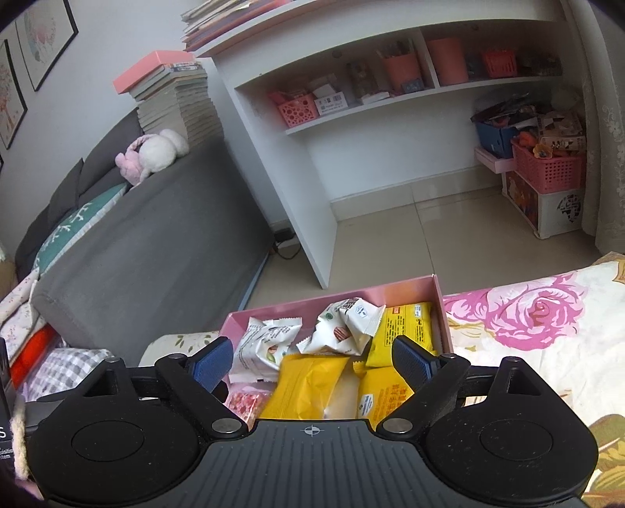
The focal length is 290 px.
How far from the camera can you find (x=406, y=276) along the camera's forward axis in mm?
806

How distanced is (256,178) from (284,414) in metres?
0.984

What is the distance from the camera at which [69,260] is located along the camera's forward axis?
406mm

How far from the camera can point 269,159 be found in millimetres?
669

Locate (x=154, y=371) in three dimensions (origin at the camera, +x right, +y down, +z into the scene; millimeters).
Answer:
(-53, 34, 83)

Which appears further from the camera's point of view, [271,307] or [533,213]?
[533,213]

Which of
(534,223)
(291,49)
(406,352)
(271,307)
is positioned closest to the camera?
(406,352)

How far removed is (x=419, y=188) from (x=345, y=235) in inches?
13.60

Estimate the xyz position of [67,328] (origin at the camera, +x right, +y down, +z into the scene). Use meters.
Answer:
(-0.487, 0.116, 0.417)

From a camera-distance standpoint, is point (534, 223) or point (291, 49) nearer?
point (291, 49)

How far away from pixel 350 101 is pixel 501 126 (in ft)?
1.566

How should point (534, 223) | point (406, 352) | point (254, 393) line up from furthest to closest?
point (534, 223) → point (254, 393) → point (406, 352)

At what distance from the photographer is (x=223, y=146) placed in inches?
36.37

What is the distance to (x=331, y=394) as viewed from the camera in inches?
9.48

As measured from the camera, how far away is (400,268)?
84.3 centimetres

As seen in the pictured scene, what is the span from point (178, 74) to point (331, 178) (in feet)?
2.218

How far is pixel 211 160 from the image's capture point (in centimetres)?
85.0

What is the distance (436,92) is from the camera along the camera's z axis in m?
0.658

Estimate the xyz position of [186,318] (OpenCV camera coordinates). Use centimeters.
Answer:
(-31.0, 11.8, 66.5)

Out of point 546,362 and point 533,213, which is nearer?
point 546,362

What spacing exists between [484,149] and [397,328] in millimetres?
931

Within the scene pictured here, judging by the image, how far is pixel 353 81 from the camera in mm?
774

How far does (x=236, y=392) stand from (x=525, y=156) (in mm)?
861
